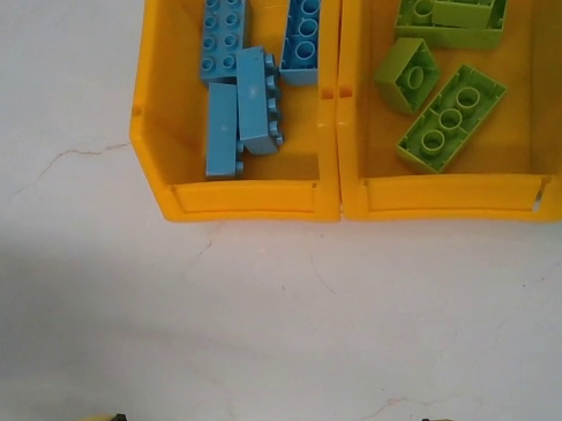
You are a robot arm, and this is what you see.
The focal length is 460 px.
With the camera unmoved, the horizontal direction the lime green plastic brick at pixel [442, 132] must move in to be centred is left.
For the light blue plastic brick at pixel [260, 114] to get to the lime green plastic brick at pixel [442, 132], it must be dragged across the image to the right.
